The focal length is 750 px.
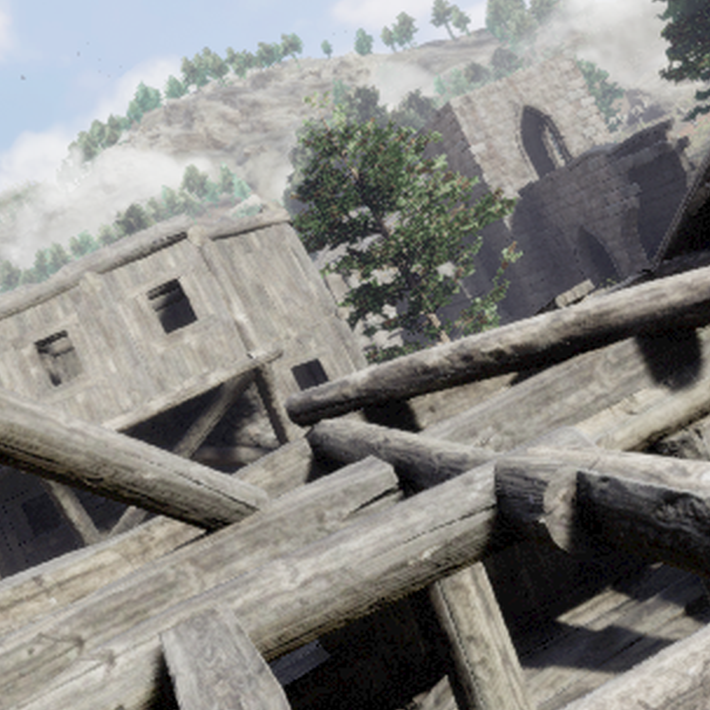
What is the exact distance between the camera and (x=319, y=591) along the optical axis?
3975 millimetres

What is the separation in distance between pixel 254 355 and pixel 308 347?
3.45 m

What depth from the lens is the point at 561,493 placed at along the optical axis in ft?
12.6

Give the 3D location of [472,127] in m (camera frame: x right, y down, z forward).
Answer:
(4.61, -9.47, 31.81)

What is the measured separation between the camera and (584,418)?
21.0ft

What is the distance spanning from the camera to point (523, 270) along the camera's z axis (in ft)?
107

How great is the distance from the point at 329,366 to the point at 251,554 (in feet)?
38.4

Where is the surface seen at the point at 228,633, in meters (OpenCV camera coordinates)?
(-0.61, 1.30, 3.54)

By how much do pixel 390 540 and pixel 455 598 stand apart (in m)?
2.04

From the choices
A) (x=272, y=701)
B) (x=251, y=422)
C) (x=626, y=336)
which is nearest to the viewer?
(x=272, y=701)

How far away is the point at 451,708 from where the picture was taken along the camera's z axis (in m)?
7.96

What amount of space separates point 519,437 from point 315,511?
176 cm

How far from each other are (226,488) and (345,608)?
1.86 m

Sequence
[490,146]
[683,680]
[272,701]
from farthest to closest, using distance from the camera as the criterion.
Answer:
[490,146]
[272,701]
[683,680]

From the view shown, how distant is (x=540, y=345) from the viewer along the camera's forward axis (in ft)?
23.1

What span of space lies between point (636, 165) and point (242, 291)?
1679cm

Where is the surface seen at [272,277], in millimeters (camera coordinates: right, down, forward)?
(-1947, -1779, 16906)

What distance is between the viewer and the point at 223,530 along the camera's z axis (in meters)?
5.58

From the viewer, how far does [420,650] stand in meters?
8.61

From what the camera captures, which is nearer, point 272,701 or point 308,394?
point 272,701

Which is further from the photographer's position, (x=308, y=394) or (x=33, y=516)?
(x=33, y=516)

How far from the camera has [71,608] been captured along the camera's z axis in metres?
5.23

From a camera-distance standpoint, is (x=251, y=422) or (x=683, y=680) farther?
(x=251, y=422)
